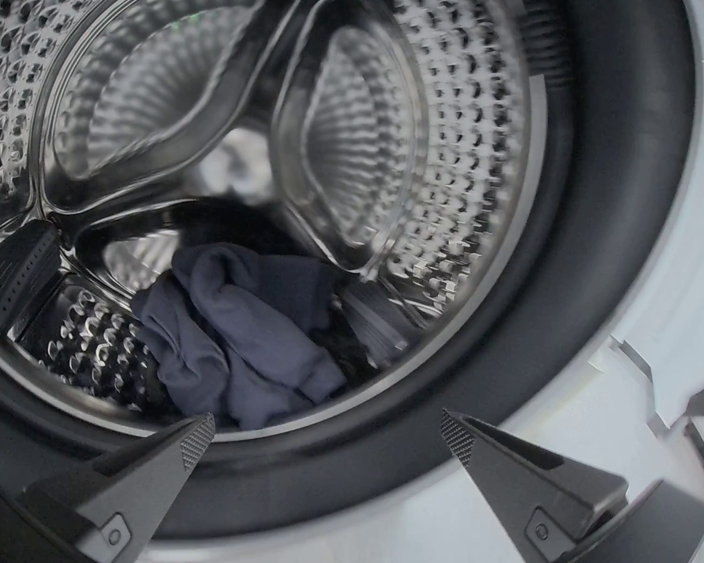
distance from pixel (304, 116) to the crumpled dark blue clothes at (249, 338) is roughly 22.9 centimetres
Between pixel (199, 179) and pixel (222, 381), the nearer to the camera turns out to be pixel (222, 381).
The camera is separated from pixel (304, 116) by 22.8 centimetres.
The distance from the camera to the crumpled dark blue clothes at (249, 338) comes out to 16.1 centimetres.
